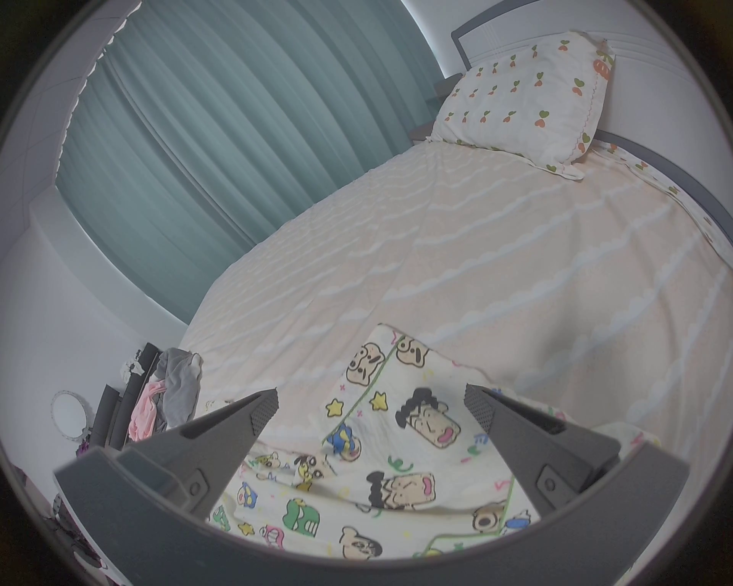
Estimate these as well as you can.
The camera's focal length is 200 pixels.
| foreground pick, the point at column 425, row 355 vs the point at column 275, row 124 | The point at column 425, row 355 |
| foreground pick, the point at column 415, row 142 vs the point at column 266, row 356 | The point at column 266, row 356 |
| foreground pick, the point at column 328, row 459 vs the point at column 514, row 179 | The point at column 328, row 459 |
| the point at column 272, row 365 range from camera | 30.7 centimeters |
